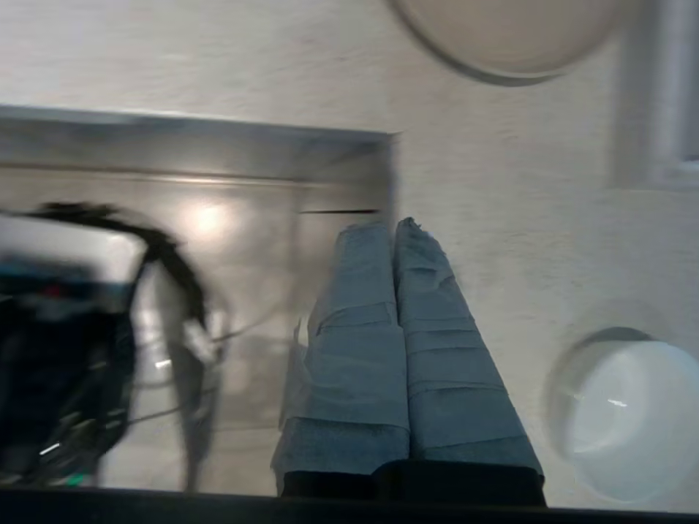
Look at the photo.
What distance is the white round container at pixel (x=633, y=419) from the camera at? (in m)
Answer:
0.379 meters from the camera.
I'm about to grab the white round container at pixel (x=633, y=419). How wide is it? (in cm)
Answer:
Roughly 12.1 centimeters.
